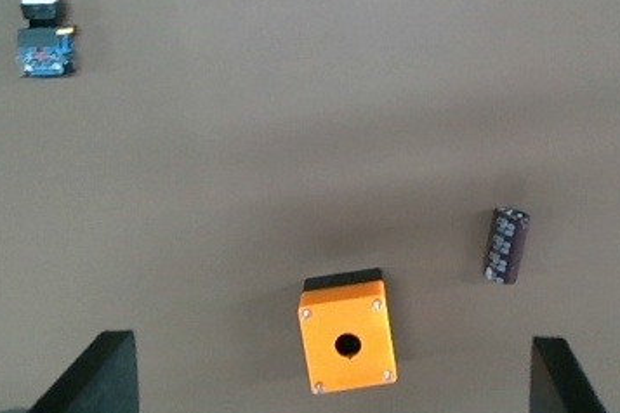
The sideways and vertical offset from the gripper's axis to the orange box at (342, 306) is 1 in left and 6 in down.
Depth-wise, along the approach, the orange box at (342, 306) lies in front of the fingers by 15 in.
